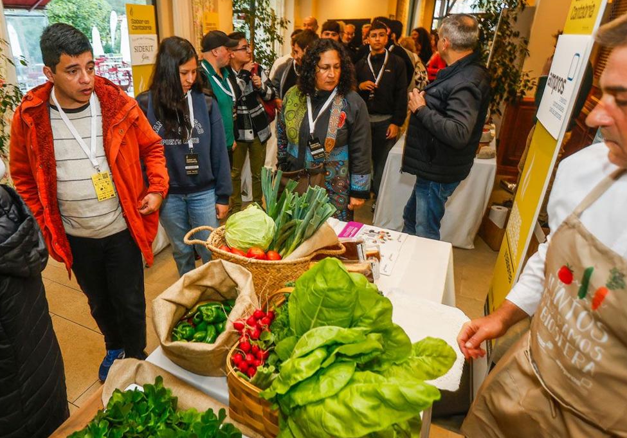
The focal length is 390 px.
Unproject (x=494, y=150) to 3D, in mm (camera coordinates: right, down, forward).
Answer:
(1572, -594, 3518)

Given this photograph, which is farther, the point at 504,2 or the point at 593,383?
the point at 504,2

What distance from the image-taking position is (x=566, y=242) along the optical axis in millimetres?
955

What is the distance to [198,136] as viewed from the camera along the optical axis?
2.10 m

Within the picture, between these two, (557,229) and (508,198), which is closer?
(557,229)

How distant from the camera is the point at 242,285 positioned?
3.80 feet

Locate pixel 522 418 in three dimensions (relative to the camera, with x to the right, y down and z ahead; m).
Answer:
(0.55, 0.53, 1.06)

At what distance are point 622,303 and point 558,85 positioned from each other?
1309 millimetres

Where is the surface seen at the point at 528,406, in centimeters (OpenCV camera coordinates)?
(55, 49, 104)

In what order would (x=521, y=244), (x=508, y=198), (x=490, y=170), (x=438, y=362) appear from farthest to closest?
(x=508, y=198)
(x=490, y=170)
(x=521, y=244)
(x=438, y=362)

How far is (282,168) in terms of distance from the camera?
2.58 m

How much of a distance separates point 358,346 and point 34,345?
91 cm

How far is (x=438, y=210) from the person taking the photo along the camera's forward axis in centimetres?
279

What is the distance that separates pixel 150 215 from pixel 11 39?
2818mm

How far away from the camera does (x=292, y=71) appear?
13.4 ft

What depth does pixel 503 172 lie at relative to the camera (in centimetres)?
563

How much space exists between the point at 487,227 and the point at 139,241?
3145 millimetres

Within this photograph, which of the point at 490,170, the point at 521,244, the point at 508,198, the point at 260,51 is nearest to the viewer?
the point at 521,244

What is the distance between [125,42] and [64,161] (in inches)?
152

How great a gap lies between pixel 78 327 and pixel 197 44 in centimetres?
454

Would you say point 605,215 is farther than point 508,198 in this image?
No

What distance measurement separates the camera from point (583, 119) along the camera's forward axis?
128 inches

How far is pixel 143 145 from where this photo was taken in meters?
1.81
